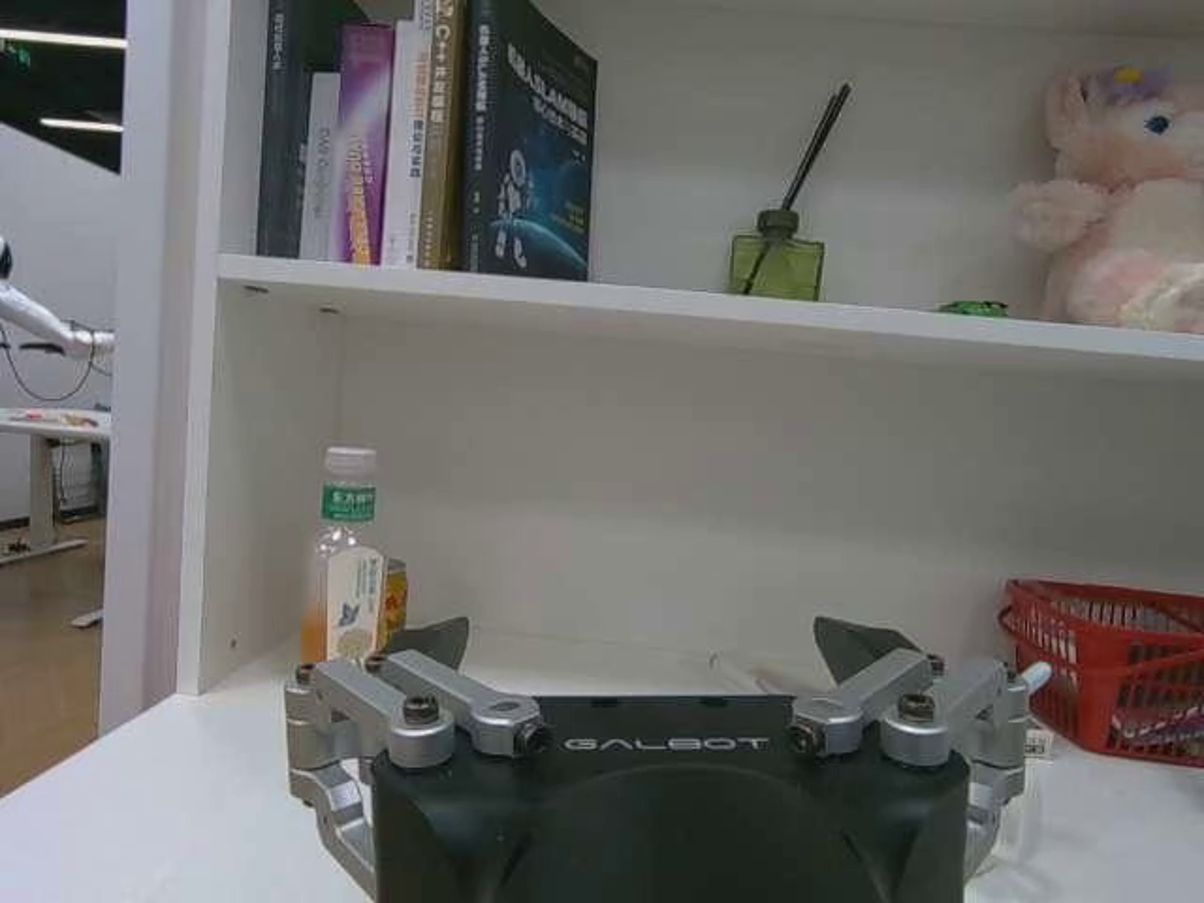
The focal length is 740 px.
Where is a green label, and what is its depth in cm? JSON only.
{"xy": [345, 503], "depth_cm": 57.6}
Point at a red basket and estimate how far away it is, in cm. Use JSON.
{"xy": [1122, 695], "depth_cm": 60.5}
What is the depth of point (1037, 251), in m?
0.737
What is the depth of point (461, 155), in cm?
58.1
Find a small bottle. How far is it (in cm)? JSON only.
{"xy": [776, 264], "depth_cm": 71.5}
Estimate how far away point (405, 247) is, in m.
0.589
